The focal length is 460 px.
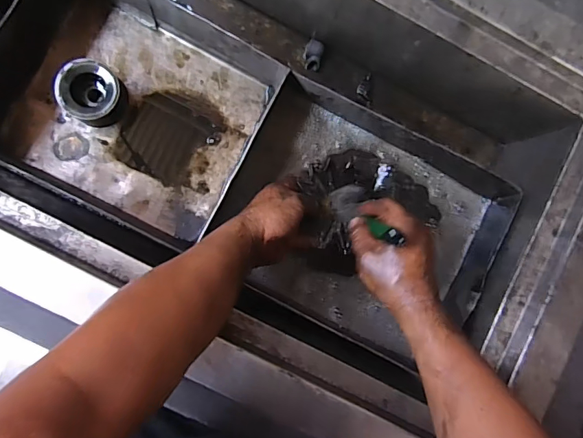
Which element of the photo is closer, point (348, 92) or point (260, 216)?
point (260, 216)

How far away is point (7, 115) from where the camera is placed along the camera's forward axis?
620 mm

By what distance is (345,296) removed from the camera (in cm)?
65.5

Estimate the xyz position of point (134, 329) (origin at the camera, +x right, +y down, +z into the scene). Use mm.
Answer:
(-120, 83, 351)

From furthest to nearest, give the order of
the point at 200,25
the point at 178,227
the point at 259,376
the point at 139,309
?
the point at 178,227
the point at 200,25
the point at 259,376
the point at 139,309

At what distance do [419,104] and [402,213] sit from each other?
267 millimetres

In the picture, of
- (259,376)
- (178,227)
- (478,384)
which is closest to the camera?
(478,384)

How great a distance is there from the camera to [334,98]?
596 millimetres

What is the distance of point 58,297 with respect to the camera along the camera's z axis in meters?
0.822

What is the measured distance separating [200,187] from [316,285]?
218 mm

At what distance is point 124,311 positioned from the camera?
1.166 feet

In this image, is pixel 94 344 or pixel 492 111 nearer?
pixel 94 344

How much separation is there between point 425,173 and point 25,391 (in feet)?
1.820

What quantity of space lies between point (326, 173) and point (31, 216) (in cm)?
35.9

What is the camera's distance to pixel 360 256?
20.29 inches

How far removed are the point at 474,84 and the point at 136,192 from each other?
0.482 m

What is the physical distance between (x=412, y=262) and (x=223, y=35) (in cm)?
36.1

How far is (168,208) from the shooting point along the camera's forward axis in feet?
2.155

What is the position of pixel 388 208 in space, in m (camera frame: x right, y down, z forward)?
(0.109, -0.012, 0.521)

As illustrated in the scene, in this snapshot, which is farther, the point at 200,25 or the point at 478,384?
the point at 200,25

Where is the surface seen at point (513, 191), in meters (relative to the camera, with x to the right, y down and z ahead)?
(0.293, -0.037, 0.606)

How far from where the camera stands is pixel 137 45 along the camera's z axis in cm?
65.6

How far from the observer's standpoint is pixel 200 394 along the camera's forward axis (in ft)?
1.585
